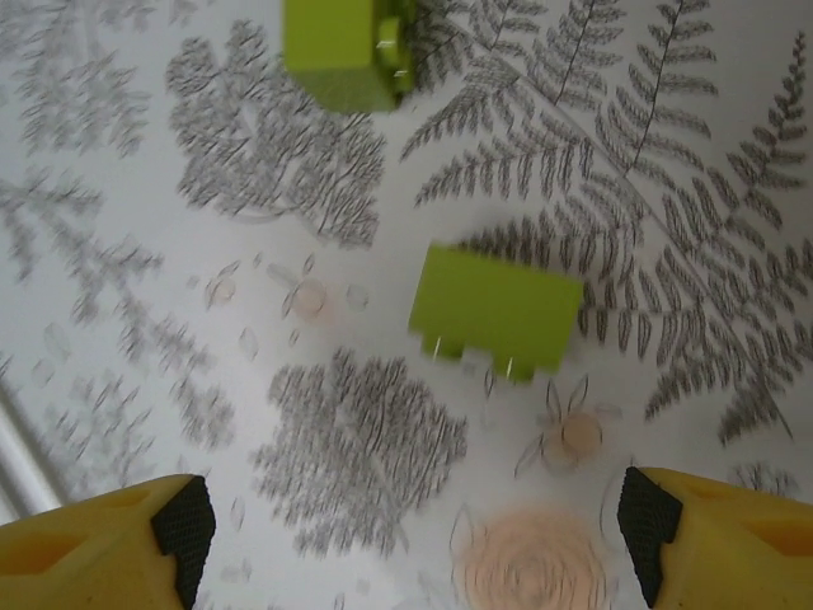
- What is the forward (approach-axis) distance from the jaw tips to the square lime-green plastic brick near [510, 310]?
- 2 cm
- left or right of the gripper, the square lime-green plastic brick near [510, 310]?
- right
